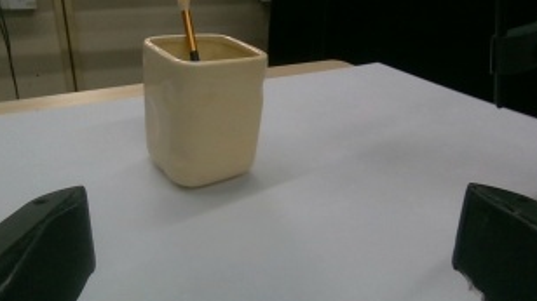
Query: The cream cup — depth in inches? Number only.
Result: 10.9
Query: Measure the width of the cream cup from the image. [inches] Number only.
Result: 3.8
